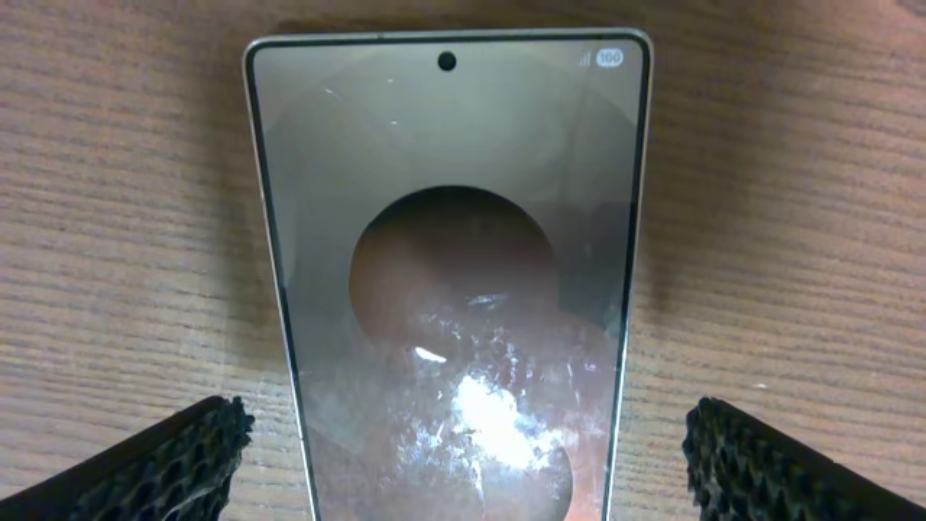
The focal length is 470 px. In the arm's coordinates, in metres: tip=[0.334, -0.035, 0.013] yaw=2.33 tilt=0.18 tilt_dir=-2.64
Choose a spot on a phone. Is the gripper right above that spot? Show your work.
Phone: pixel (452, 142)
Going straight down, the gripper lands at: (459, 390)
Error right in the image: about -0.002 m
Error up in the image: about 0.056 m
Image right, in the arm's axes = (cos(yaw), sin(yaw)) = (cos(2.33), sin(2.33)) = (-0.688, 0.725)
Image up, in the arm's axes = (-sin(yaw), cos(yaw)) = (-0.725, -0.688)
Move = error right * image right + error up * image up = -0.002 * (-0.688, 0.725) + 0.056 * (-0.725, -0.688) = (-0.039, -0.040) m
Goal = tip + move = (0.334, -0.035) + (-0.039, -0.040) = (0.295, -0.075) m
Distance to move = sqrt((-0.039)^2 + (-0.040)^2) = 0.056 m
Lined up (within 0.02 m)? 0.056 >= 0.02, so no
